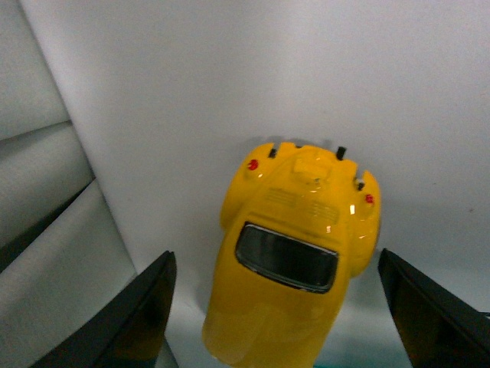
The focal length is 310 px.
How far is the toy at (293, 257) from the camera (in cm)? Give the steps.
Real size ~ 4.1 cm
Edge pixels: (221, 246), (364, 269)
Size in the image = sqrt((364 - 221)**2 + (269 - 246)**2) = 145 px
Depth = focal length * real size / size in the image = 310 * 4.1 / 145 = 8.8 cm
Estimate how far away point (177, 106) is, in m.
0.10
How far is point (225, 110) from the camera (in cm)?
10.0
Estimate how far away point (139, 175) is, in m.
0.13
